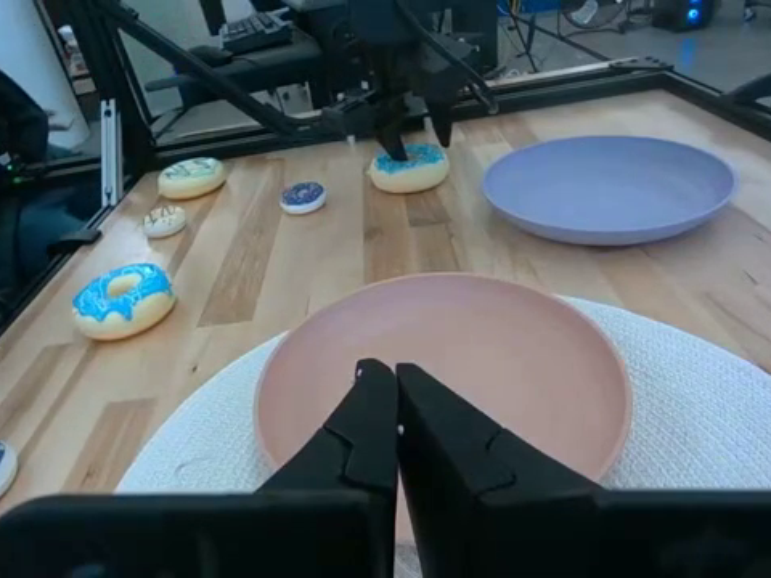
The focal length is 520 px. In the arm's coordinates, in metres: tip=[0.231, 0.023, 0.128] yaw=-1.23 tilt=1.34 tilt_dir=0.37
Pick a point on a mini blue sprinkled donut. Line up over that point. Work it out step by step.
Mini blue sprinkled donut: pixel (126, 299)
Spot straight below the gripper: below the picture
Offset right in the picture ≈ -0.195 m
Offset up in the picture ≈ 0.255 m
Picture right, in the arm's axes = (cos(yaw), sin(yaw)) = (cos(-1.23), sin(-1.23)) = (0.334, -0.942)
Picture up, in the arm's axes = (-sin(yaw), cos(yaw)) = (0.942, 0.334)
Move = offset right × picture right + offset up × picture up = -0.195 × (0.334, -0.942) + 0.255 × (0.942, 0.334) = (0.175, 0.269) m
Goal = tip + move = (0.231, 0.023) + (0.175, 0.269) = (0.406, 0.292) m
Length of the move = √(0.175² + 0.269²) = 0.321 m
Lined up before moving (within 0.02 m)? 0.321 ≥ 0.02, so no
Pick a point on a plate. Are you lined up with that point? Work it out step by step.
Plate: pixel (587, 190)
Spot straight below the gripper: below the picture
Offset right in the picture ≈ 0.202 m
Offset up in the picture ≈ 0.369 m
Picture right, in the arm's axes = (cos(yaw), sin(yaw)) = (cos(-1.23), sin(-1.23)) = (0.334, -0.942)
Picture up, in the arm's axes = (-sin(yaw), cos(yaw)) = (0.942, 0.334)
Move = offset right × picture right + offset up × picture up = 0.202 × (0.334, -0.942) + 0.369 × (0.942, 0.334) = (0.415, -0.067) m
Goal = tip + move = (0.231, 0.023) + (0.415, -0.067) = (0.646, -0.044) m
Length of the move = √(0.415² + (-0.067)²) = 0.420 m
Lined up (within 0.02 m)? 0.420 ≥ 0.02, so no
